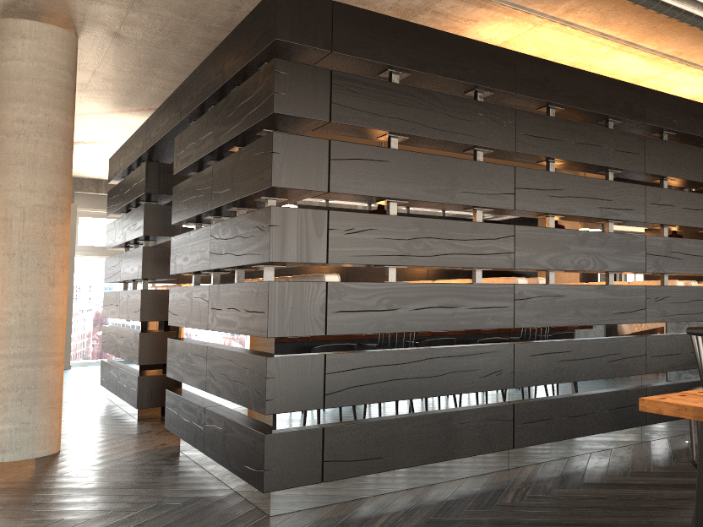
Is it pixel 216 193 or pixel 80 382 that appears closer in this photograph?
pixel 216 193

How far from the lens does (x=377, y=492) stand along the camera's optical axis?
13.7 ft

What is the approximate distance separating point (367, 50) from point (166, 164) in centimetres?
367

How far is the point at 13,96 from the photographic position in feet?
19.8

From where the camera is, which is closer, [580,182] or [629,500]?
[629,500]

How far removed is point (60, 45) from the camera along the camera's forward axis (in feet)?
20.3

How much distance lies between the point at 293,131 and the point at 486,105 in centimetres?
115

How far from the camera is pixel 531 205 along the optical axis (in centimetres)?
457

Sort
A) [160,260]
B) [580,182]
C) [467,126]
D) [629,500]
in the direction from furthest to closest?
[160,260], [580,182], [467,126], [629,500]

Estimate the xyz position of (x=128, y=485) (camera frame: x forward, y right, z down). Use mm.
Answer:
(4923, -1240, 1323)

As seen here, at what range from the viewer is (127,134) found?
993cm

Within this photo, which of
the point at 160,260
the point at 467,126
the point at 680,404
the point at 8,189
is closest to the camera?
the point at 680,404

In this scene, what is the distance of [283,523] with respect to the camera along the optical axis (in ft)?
12.5

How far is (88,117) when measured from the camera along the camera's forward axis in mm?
9139

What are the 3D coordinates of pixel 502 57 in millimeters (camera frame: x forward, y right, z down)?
(4530, 932, -1343)

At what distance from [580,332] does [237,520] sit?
7.77 ft

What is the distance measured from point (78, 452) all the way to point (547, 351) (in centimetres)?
354

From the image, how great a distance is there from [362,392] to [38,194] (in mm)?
3149

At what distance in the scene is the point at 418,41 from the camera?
4305 mm

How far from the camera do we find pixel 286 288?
397cm

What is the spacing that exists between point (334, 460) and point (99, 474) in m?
1.92

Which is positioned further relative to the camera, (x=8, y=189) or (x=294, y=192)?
(x=8, y=189)

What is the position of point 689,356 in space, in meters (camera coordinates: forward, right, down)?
(5.11, 2.58, 0.76)
